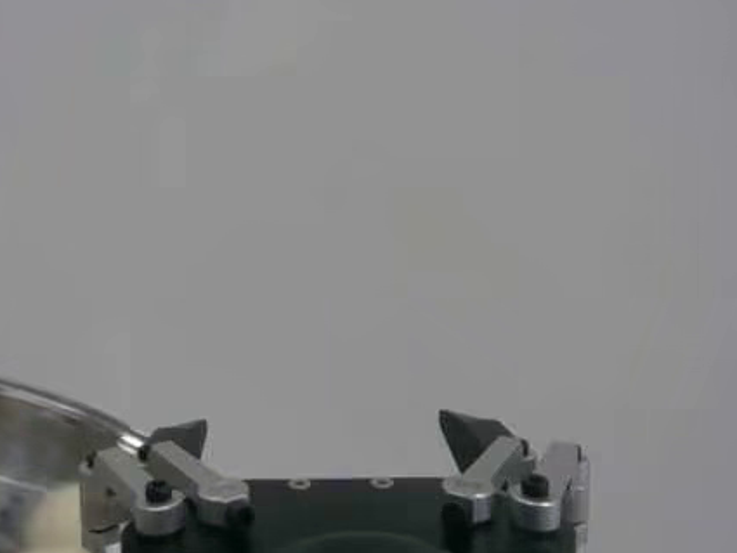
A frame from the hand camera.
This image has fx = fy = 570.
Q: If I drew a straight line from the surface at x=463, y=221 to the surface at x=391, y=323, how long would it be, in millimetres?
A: Around 123 millimetres.
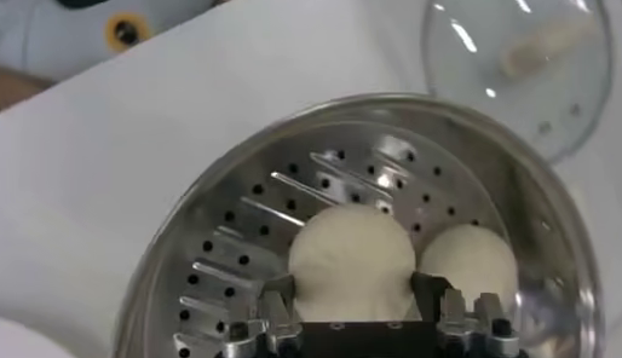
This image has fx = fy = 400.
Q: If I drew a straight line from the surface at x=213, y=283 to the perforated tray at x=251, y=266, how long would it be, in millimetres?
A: Around 26 millimetres.
